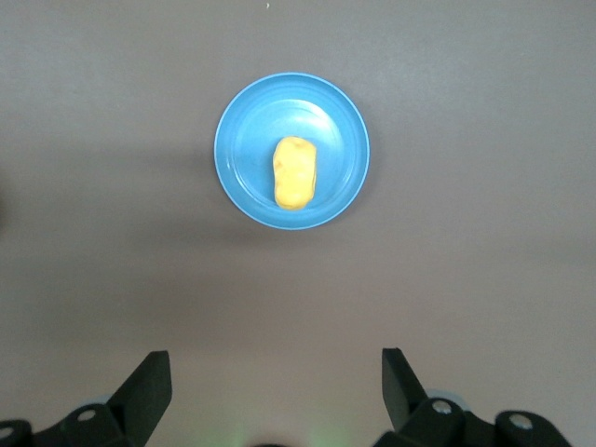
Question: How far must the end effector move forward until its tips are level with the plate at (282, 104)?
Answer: It's 12.4 inches.

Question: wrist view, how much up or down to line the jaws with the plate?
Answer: 7.0 inches up in the wrist view.

